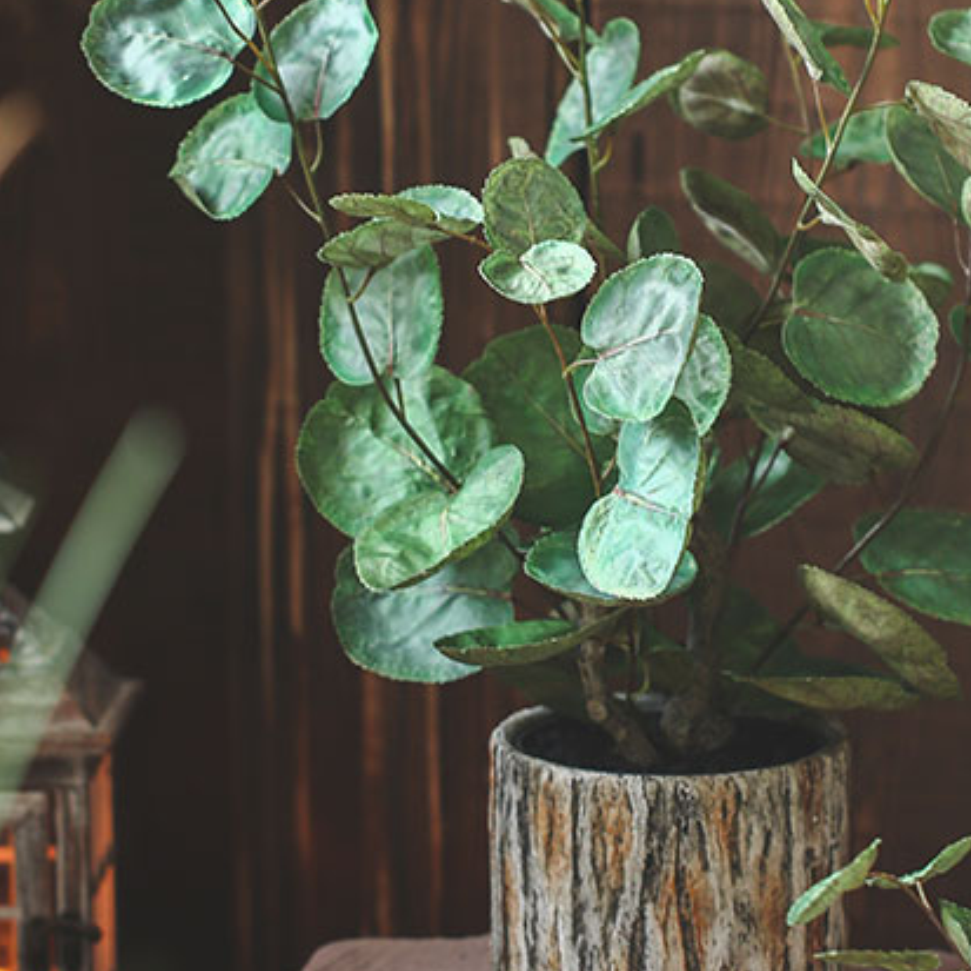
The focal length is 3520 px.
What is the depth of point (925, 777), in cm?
149.7
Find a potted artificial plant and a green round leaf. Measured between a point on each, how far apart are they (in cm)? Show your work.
Potted artificial plant: pixel (650, 327), depth ≈ 117.0 cm
Green round leaf: pixel (539, 419), depth ≈ 128.0 cm
Gap across the image ≈ 5.3 cm
Depth gap = 128.0 - 117.0 = 11.0 cm
Total distance = √(gap across the image² + depth gap²) = √(5.3² + 11.0²) = 12.2 cm
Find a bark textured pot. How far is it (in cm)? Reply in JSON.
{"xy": [661, 908], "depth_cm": 123.9}
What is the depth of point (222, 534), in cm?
159.4
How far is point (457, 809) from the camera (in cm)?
154.1
